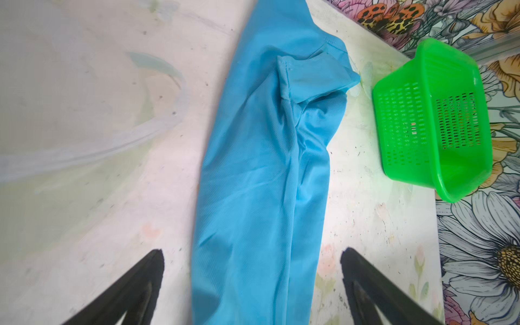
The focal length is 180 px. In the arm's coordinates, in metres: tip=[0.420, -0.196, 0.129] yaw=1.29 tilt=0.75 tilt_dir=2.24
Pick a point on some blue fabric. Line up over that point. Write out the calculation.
Blue fabric: at (266, 168)
Where the gripper would land: (200, 220)
Offset right in the image ≈ 0.077 m
Offset up in the image ≈ 0.052 m
Image right, in the arm's axes = (cos(yaw), sin(yaw)) = (cos(1.29), sin(1.29)) = (0.277, 0.961)
Image up, in the arm's axes = (-sin(yaw), cos(yaw)) = (-0.961, 0.277)
Move = offset right × image right + offset up × image up = 0.077 × (0.277, 0.961) + 0.052 × (-0.961, 0.277) = (-0.029, 0.088) m
Goal = tip + move = (0.420, -0.196) + (-0.029, 0.088) = (0.391, -0.108) m
Length of the move = √((-0.029)² + 0.088²) = 0.093 m
Lined up already (within 0.02 m)? 0.093 ≥ 0.02, so no
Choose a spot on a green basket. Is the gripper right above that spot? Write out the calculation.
Green basket: at (428, 138)
Where the gripper would land: (200, 220)
Offset right in the image ≈ 0.334 m
Offset up in the image ≈ 0.097 m
Image right, in the arm's axes = (cos(yaw), sin(yaw)) = (cos(1.29), sin(1.29)) = (0.277, 0.961)
Image up, in the arm's axes = (-sin(yaw), cos(yaw)) = (-0.961, 0.277)
Move = offset right × image right + offset up × image up = 0.334 × (0.277, 0.961) + 0.097 × (-0.961, 0.277) = (-0.001, 0.348) m
Goal = tip + move = (0.420, -0.196) + (-0.001, 0.348) = (0.419, 0.152) m
Length of the move = √((-0.001)² + 0.348²) = 0.348 m
Lined up (within 0.02 m)? 0.348 ≥ 0.02, so no
